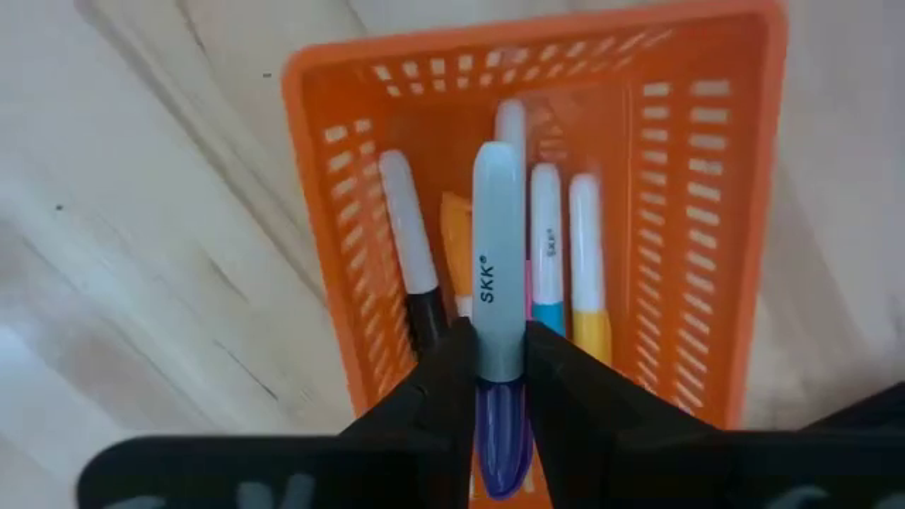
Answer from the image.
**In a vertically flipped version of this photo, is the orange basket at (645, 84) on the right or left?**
Right

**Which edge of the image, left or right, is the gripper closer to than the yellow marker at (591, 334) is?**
Left

